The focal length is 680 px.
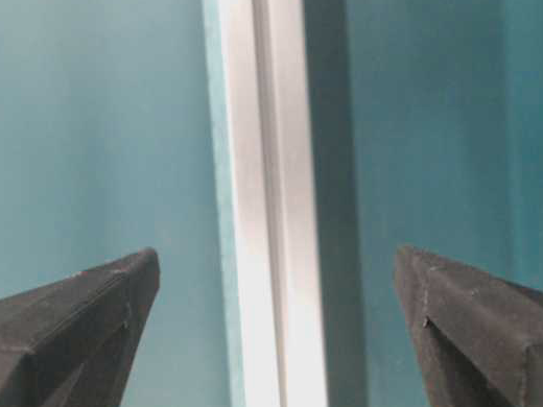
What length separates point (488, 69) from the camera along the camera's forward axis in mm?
298

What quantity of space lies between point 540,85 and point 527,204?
0.170ft

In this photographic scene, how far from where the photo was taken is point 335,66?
30.1 centimetres

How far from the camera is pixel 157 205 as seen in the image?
0.307 meters

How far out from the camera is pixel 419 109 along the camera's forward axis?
0.984 feet

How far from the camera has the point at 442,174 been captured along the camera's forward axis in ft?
0.988

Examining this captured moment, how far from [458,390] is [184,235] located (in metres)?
0.197

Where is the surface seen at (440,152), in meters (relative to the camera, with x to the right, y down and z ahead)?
(0.074, -0.022, 0.301)

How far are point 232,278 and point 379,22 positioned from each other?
130mm

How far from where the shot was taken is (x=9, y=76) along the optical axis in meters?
0.305

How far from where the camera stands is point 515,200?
30.0 cm

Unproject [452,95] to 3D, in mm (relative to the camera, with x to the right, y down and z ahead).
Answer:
(79, -47, 299)

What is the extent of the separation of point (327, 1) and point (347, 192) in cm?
8.4

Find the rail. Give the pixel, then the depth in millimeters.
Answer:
(273,210), 246 millimeters

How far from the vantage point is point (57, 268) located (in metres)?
0.308
